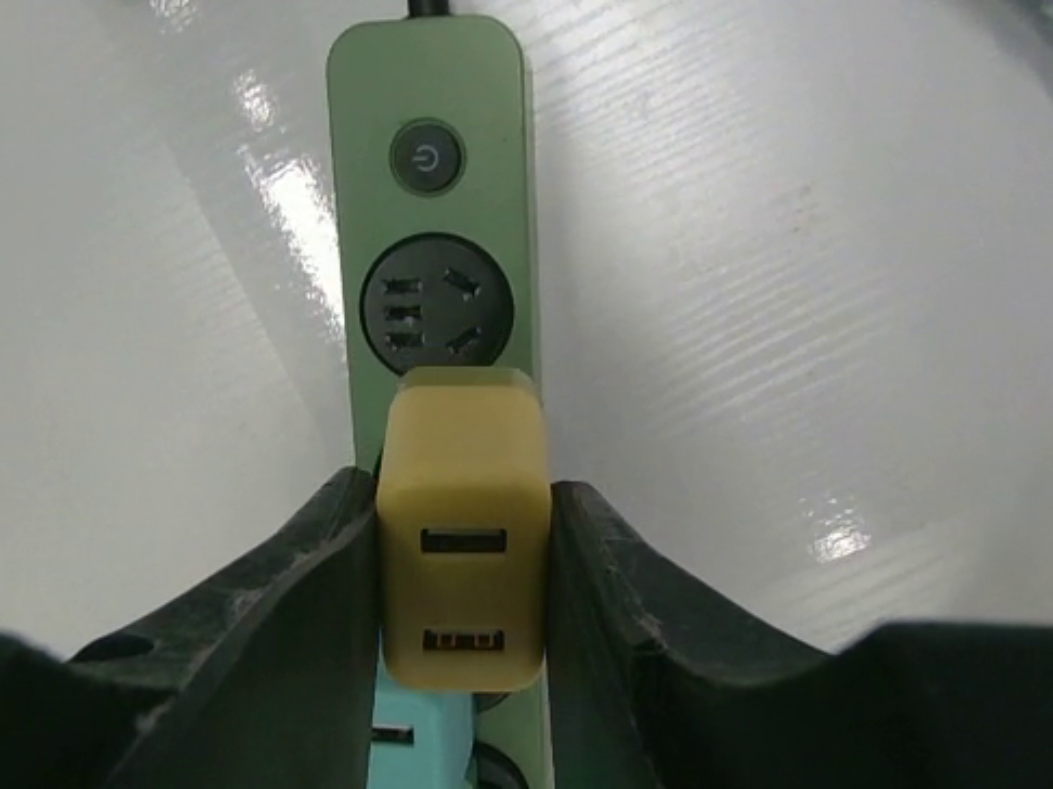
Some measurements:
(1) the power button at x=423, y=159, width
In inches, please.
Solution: About 0.6 in
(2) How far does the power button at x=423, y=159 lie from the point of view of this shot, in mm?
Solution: About 193 mm
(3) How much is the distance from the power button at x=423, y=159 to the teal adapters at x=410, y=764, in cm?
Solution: About 13.1 cm
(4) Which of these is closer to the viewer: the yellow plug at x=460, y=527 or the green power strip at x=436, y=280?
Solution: The yellow plug
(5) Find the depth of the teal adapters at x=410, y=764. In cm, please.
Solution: About 17.7 cm
